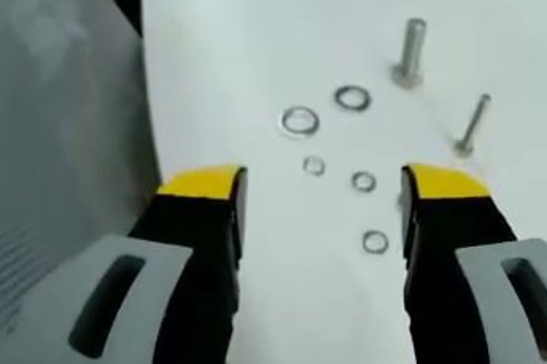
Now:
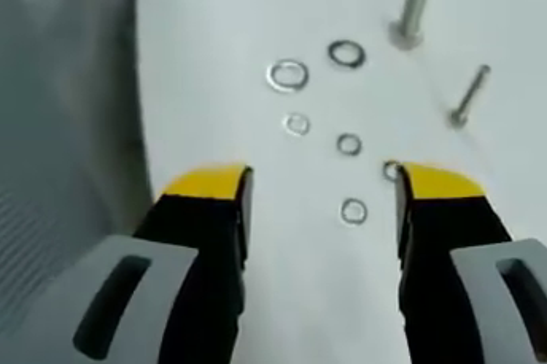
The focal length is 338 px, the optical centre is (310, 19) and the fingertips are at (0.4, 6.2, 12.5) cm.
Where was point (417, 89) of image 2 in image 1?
[422, 124]
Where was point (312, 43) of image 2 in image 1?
[319, 90]
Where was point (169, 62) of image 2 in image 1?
[182, 116]
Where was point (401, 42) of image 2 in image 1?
[403, 82]
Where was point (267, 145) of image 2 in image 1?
[285, 187]
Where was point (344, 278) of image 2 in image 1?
[364, 306]
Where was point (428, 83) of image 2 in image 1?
[432, 117]
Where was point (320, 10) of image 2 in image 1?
[322, 58]
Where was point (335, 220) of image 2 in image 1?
[357, 251]
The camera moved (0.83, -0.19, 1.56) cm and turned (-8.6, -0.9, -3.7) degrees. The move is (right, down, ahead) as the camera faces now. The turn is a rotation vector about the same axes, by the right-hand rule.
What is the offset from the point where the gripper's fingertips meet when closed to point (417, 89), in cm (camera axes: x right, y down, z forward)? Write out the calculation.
Same point in image 1: (422, 124)
Lens distortion: too large to triangulate
Estimated depth ~ 26.7 cm
Right of the camera ~ 8.9 cm
Down from the camera ~ 5.9 cm
From the fingertips = (right, down, depth) - fingertips = (8.9, 5.9, 26.7) - (0.4, 6.2, 12.5) = (8.5, -0.3, 14.2) cm
Is that point where the fingertips would close? no
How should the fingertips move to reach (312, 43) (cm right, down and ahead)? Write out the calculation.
Same point in image 1: (319, 90)
Lens distortion: small
Without the rotation = (319, 90) rotated by (8.6, 0.9, 3.7) degrees = (321, 39)
Shift in x = 321 - 312 = 9 px, too small to triangulate
Estimated depth ~ 30.6 cm
Right of the camera = (x - centre x) * depth / focal length = (312 - 310) * 30.6 / 338 = 0.2 cm
Down from the camera = (y - centre y) * depth / focal length = (43 - 19) * 30.6 / 338 = 2.2 cm
From the fingertips = (right, down, depth) - fingertips = (0.2, 2.2, 30.6) - (0.4, 6.2, 12.5) = (-0.2, -4.0, 18.1) cm
Is that point where the fingertips would close? no
